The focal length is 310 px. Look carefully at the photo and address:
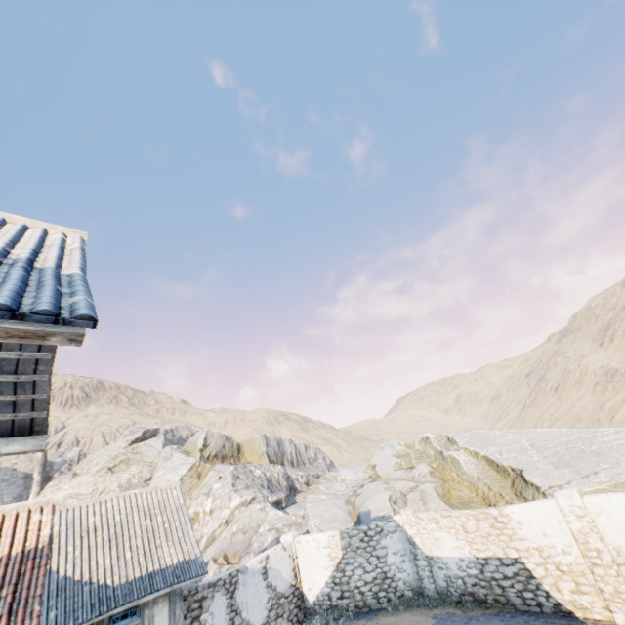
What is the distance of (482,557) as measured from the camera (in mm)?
11625

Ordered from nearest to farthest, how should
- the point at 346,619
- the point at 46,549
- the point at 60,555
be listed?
the point at 46,549 < the point at 60,555 < the point at 346,619

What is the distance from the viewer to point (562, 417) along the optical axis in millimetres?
57188

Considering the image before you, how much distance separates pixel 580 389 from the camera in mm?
61562

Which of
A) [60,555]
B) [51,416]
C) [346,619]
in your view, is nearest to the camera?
[60,555]

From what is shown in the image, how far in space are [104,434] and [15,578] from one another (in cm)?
7594

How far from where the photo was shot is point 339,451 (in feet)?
233

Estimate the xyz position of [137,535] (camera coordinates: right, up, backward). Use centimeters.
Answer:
(-605, -770, -1078)

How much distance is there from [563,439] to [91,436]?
3146 inches

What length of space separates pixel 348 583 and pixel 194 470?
74.8ft

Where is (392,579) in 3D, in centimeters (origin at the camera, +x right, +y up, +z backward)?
(342, -1148, -1344)

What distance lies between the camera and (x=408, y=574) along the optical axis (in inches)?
526

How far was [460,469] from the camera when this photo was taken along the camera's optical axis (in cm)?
1797

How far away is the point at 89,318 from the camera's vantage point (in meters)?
2.59

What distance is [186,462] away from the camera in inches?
1271

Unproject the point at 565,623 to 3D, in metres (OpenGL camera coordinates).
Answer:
(7.57, -9.29, -9.34)

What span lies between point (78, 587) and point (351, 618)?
10.3 m

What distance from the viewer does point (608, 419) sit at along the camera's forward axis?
151 feet

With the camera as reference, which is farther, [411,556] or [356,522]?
[356,522]

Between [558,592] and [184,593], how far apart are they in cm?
1210

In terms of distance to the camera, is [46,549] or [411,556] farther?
[411,556]

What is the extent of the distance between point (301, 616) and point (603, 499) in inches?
493

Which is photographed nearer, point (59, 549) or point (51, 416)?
point (59, 549)
